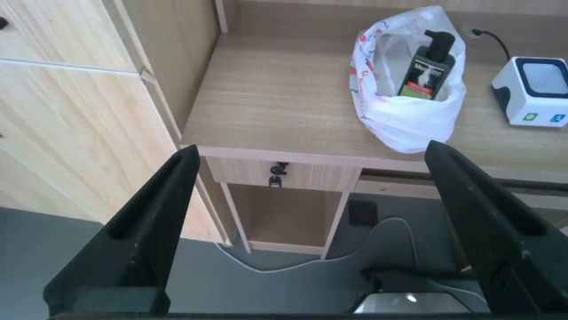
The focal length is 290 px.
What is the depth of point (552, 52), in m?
0.645
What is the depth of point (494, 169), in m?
0.476
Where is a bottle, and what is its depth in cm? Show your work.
Position in the image: (432, 62)
Opposite edges: (412, 58), (448, 75)
Apparent span = √((448 − 412)² + (75 − 58)²) = 40 px
Real span ≈ 6.2 cm
Distance from the camera = focal length × real span ÷ apparent span = 290 × 6.2 ÷ 40 = 45.0 cm
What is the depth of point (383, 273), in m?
1.057
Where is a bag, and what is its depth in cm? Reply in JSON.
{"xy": [409, 121], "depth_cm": 43.5}
